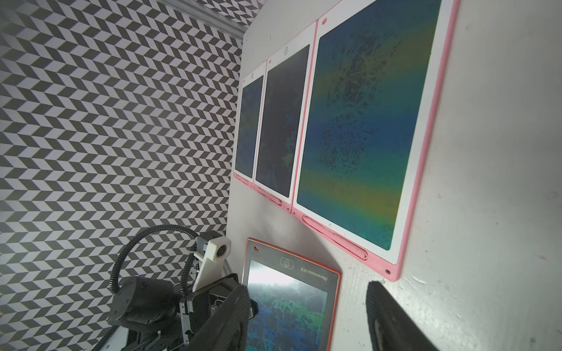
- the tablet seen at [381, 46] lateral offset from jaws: Right: 93 millimetres
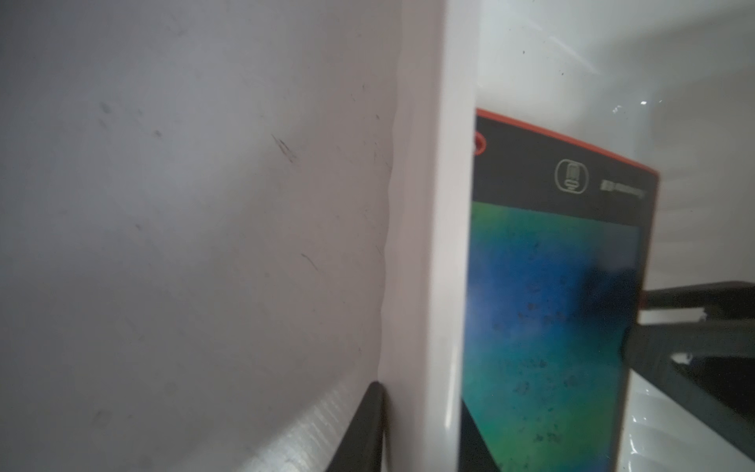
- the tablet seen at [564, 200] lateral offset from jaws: Right: 69 millimetres
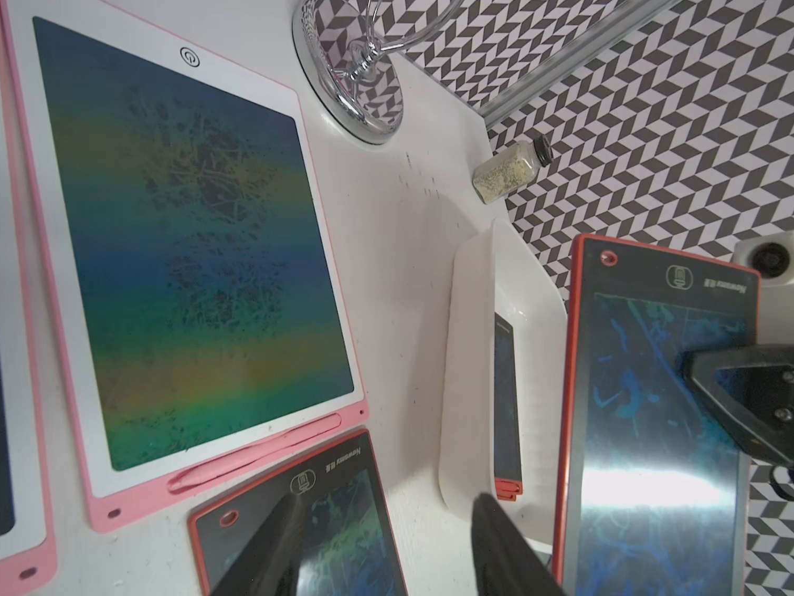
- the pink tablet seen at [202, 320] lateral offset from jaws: Left: 103 millimetres
